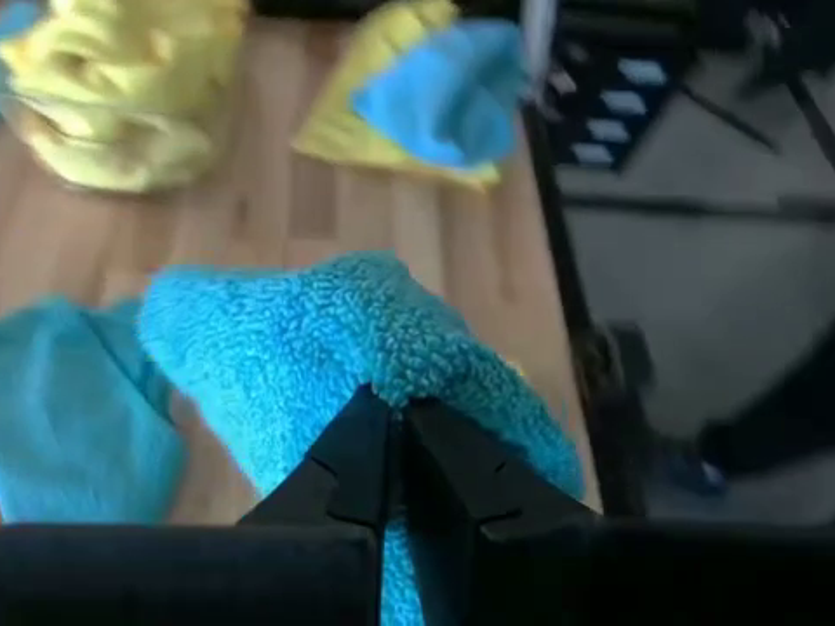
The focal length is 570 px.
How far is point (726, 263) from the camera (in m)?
1.667
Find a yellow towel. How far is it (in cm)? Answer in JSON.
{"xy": [336, 138], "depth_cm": 53.0}
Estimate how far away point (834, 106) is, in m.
2.087
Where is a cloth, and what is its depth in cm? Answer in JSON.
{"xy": [73, 446], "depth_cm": 34.8}
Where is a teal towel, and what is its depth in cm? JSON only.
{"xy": [437, 103], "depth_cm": 48.1}
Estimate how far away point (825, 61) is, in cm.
214.7
